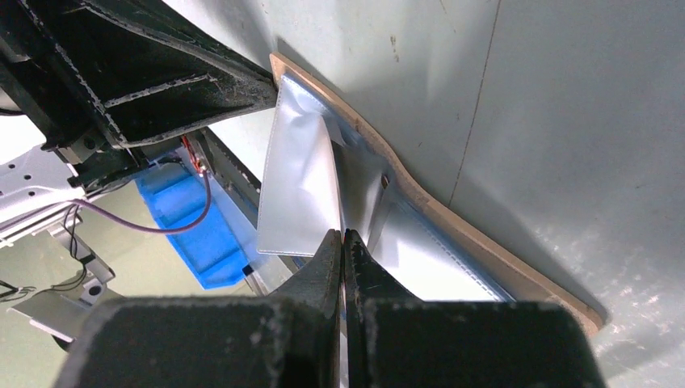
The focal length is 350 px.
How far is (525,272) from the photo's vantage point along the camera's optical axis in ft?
0.345

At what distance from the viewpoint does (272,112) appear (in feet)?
0.671

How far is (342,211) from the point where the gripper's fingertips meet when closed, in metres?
0.010

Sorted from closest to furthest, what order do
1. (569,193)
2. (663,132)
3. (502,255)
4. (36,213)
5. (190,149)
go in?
(663,132) < (569,193) < (502,255) < (190,149) < (36,213)

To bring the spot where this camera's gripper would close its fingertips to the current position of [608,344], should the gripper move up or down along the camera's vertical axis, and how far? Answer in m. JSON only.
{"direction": "down", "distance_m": 0.024}

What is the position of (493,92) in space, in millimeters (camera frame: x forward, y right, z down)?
(83, 36, -25)

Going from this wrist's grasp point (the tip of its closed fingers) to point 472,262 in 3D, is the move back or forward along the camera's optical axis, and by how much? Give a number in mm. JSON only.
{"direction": "back", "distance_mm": 31}

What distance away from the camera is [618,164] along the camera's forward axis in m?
0.069

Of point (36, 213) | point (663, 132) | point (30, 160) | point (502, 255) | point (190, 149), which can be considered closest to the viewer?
point (663, 132)

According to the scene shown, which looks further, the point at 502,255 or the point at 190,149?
the point at 190,149

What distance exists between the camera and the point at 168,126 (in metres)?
0.175

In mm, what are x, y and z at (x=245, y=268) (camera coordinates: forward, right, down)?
(818, -234, 172)

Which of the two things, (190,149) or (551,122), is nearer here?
(551,122)

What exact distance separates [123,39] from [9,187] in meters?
0.346

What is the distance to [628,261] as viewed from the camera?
0.078 m

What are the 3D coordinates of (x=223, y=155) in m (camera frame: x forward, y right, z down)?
(0.386, -0.136, -0.045)

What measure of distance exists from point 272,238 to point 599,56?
0.139 metres

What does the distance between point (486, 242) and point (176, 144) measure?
47.0 cm

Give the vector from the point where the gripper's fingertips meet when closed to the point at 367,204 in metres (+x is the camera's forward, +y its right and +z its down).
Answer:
(-0.001, 0.010, -0.013)

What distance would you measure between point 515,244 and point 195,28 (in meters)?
0.164

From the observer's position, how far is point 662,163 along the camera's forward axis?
6.3cm

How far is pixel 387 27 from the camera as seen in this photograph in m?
0.099

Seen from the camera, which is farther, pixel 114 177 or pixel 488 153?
pixel 114 177

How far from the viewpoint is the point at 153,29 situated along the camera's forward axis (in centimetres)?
14.5

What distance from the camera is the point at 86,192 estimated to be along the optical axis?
40.8 cm

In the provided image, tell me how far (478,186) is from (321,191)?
7.2cm
